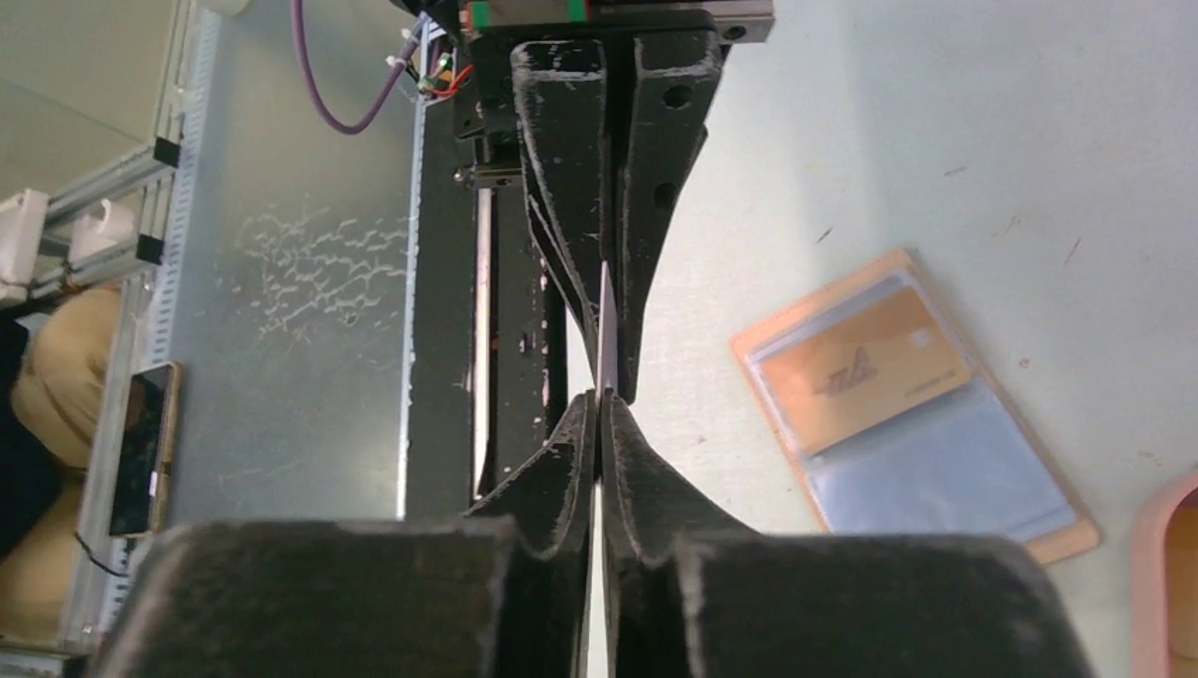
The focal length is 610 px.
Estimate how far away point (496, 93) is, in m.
0.162
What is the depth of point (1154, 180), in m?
0.275
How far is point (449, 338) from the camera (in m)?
0.447
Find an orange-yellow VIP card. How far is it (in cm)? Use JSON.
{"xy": [879, 363], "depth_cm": 30.4}
